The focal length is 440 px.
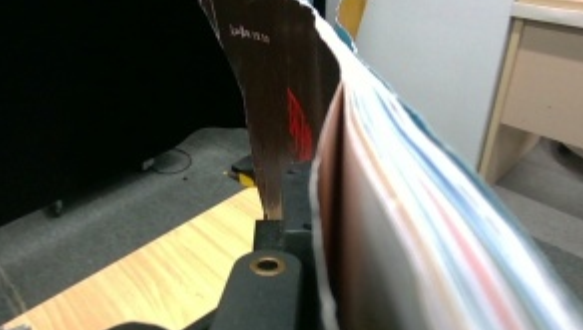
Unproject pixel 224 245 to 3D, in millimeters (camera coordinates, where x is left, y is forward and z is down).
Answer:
(95, 614, 113)

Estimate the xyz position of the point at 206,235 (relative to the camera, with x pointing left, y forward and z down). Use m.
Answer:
(0.124, 0.631, 0.102)

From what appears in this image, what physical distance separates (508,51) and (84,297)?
134.1cm

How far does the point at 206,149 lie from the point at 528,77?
1.336 m

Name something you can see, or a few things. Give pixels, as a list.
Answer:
- book [404, 229]

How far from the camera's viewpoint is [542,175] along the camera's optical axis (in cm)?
172.7

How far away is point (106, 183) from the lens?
182.1 cm

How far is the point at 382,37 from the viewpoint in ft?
5.339

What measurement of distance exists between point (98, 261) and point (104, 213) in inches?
10.60

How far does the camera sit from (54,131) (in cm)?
140.8

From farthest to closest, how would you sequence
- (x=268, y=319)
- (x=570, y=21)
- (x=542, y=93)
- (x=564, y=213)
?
1. (x=564, y=213)
2. (x=542, y=93)
3. (x=570, y=21)
4. (x=268, y=319)

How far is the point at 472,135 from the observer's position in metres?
1.538

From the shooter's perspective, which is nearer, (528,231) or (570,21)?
(570,21)

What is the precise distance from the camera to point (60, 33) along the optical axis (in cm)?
128.2

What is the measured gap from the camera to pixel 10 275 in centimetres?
139.2

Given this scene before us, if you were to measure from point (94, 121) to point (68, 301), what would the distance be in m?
1.093

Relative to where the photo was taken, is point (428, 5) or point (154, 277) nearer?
point (154, 277)

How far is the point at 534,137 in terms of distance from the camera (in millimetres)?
1853
